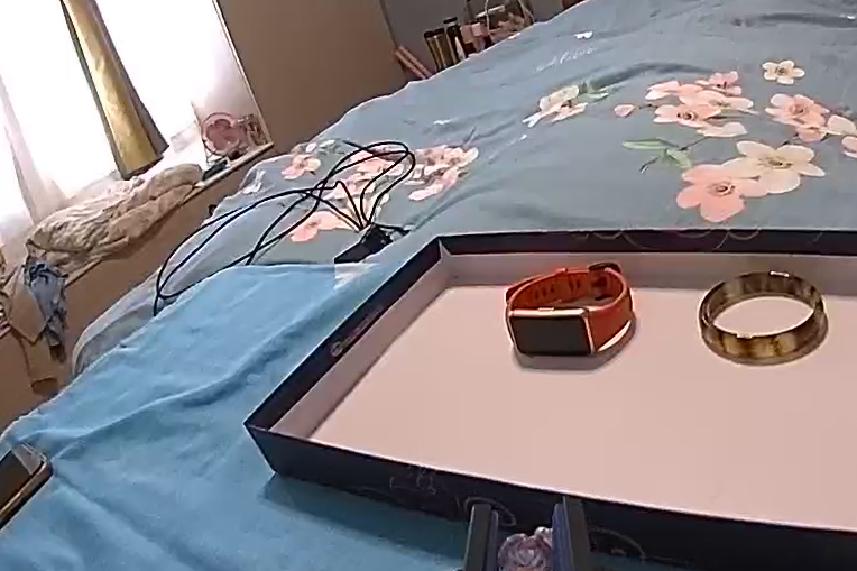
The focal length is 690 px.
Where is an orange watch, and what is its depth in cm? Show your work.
Pixel: (544, 331)
Edges: (506, 320), (631, 305)
Size in pixels = sqrt((631 - 506)**2 + (320 - 305)**2) = 126 px
Real size ~ 6.3 cm
Depth = focal length * real size / size in pixels = 690 * 6.3 / 126 = 34.5 cm
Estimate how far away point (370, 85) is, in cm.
283.0
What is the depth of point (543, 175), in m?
0.68
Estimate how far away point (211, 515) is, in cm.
31.8
